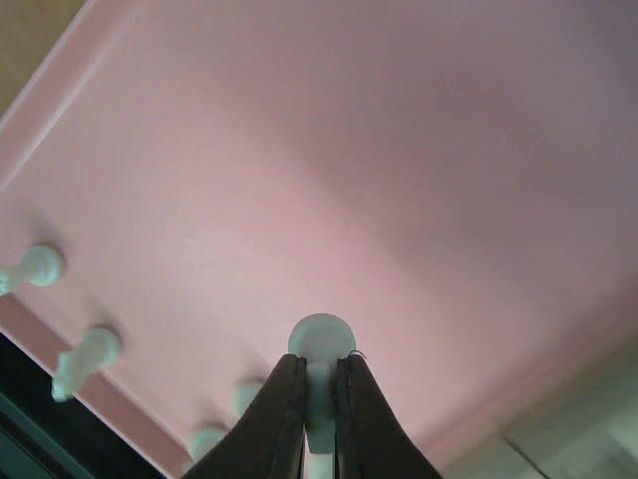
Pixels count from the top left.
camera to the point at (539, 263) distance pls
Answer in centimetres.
Looks like 15 cm.
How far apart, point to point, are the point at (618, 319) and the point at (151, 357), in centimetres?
Somewhere around 19 cm.
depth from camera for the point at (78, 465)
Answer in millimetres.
The point at (78, 465) sits about 200 mm away.
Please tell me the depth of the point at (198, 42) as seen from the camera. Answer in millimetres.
It's about 144 mm away.
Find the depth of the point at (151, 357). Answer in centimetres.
Close to 18 cm.
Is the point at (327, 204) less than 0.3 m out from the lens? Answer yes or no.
yes
